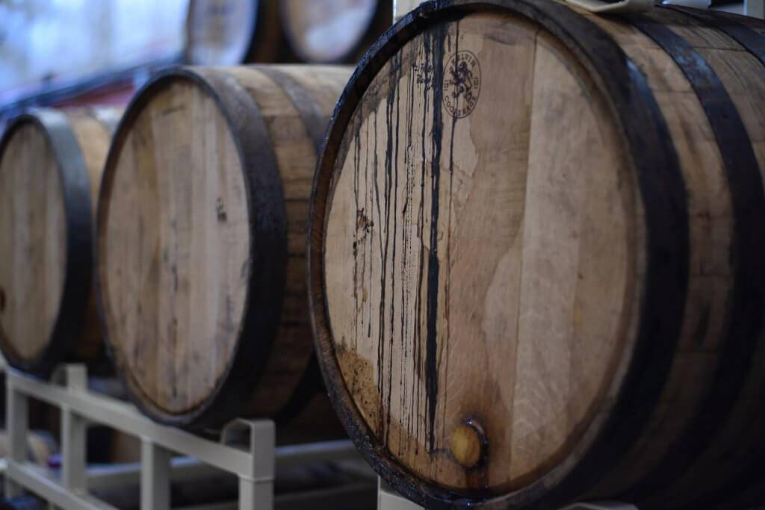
1. The branded logo stamp near (461, 84) is how far from the blurred barrel in background near (214, 243)?
(1) 0.68 m
(2) 1.48 m
(1) 0.68 m
2. What's the depth of pixel (116, 412) in this frame?
(1) 4.75 m
(2) 2.80 m
(2) 2.80 m
3. Please tell me the depth of the branded logo stamp as seen from the camera.
(1) 2.84 m
(2) 1.86 m
(2) 1.86 m
4. depth from camera for pixel (356, 255)
(1) 2.01 m
(2) 1.15 m
(3) 3.51 m
(4) 6.12 m
(1) 2.01 m
5. Find the distance between the blurred barrel in background near (214, 243) and the camera.
(1) 2.41 m
(2) 1.25 m
(3) 0.64 m
(4) 0.33 m
(1) 2.41 m
6. Range to pixel (609, 198)?
(1) 0.96 m
(2) 1.70 m
(2) 1.70 m
7. Does the gap between the lens and pixel (285, 356) exceed 3 m?
(1) Yes
(2) No
(2) No
8. Pixel (116, 412) is how far from pixel (285, 356)?
(1) 1.20 m
(2) 0.26 m
(3) 2.57 m
(4) 0.56 m
(4) 0.56 m
